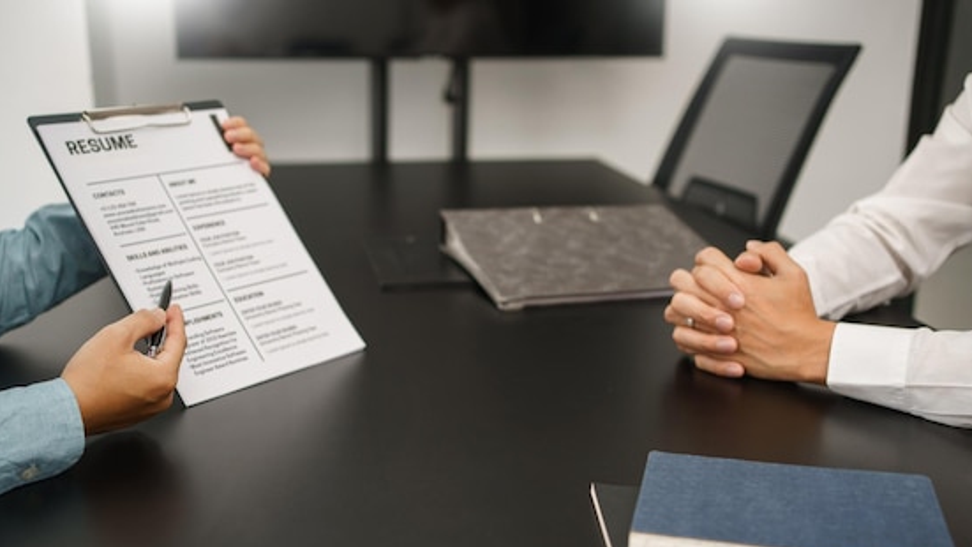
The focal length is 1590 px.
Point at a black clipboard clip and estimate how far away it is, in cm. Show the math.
Position in the image: (136, 117)
Opposite edges: (82, 119), (191, 113)
Size in the image = sqrt((191 - 82)^2 + (119 - 113)^2) = 109 px
True size: about 10.1 cm
Depth = focal length * true size / size in the image = 1590 * 10.1 / 109 = 147.3 cm
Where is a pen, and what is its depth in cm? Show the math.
Position in the image: (163, 307)
Opposite edges: (152, 357), (170, 279)
Size in the image = sqrt((170 - 152)^2 + (357 - 279)^2) = 80 px
True size: about 6.6 cm
Depth = focal length * true size / size in the image = 1590 * 6.6 / 80 = 131.2 cm
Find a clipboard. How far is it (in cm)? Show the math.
Position in the image: (198, 242)
Opposite edges: (82, 112), (307, 366)
Size in the image = sqrt((307 - 82)^2 + (366 - 112)^2) = 339 px
True size: about 30.7 cm
Depth = focal length * true size / size in the image = 1590 * 30.7 / 339 = 144.0 cm
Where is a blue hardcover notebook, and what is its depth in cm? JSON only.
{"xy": [794, 526], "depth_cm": 109.4}
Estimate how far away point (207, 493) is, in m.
1.197
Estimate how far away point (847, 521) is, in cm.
109.7
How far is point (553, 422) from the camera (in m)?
1.324
